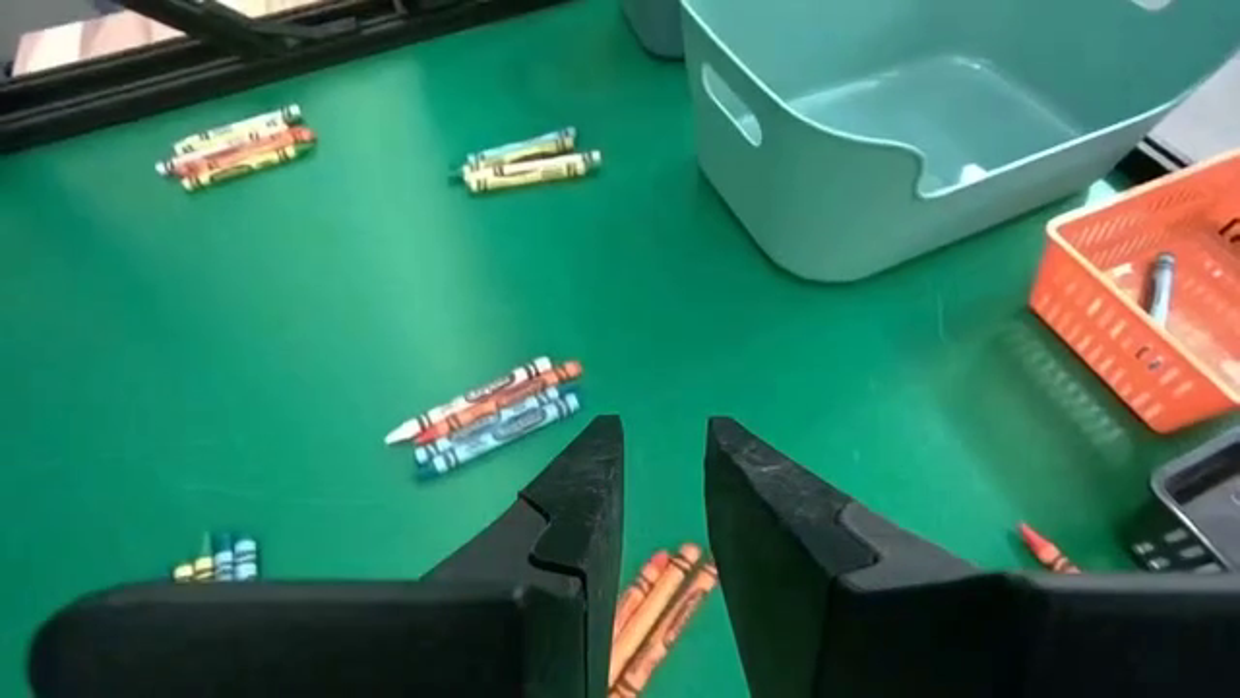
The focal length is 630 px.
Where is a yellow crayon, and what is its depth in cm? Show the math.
Pixel: (570, 165)
Edges: (465, 182), (599, 162)
Apparent size = √((599 - 465)² + (182 - 162)²) = 135 px
True size ≈ 9.1 cm
Distance = focal length · true size / apparent size = 630 · 9.1 / 135 = 42.5 cm
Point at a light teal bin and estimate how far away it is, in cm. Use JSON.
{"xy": [905, 117], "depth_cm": 43.6}
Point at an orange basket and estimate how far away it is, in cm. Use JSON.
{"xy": [1169, 365], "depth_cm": 27.4}
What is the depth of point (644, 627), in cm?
26.4
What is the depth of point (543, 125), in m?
0.460
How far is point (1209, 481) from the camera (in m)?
0.281
